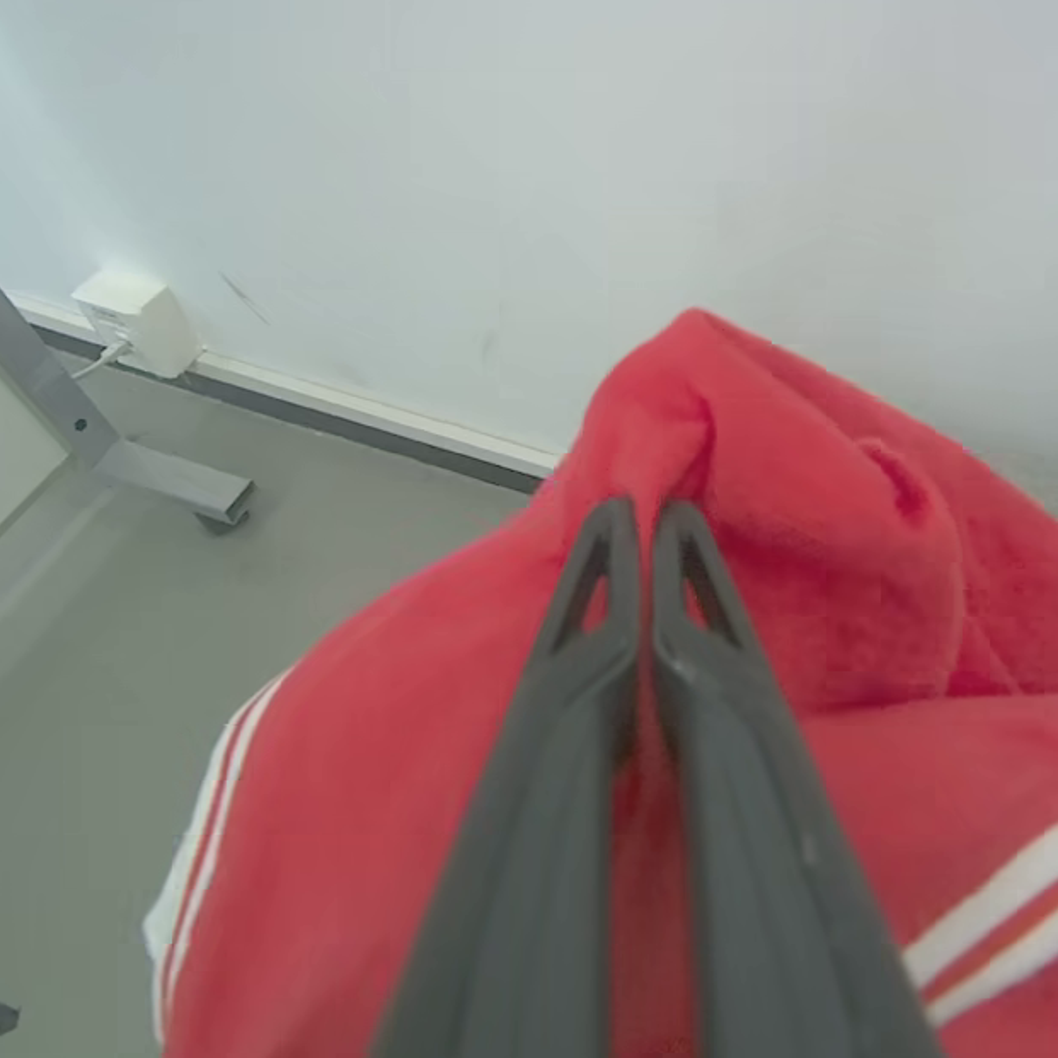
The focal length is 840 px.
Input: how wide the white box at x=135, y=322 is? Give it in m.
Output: 0.120
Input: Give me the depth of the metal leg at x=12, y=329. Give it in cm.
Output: 69.9
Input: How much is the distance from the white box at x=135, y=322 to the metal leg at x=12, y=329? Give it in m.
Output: 0.124
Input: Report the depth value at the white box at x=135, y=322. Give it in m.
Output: 0.813
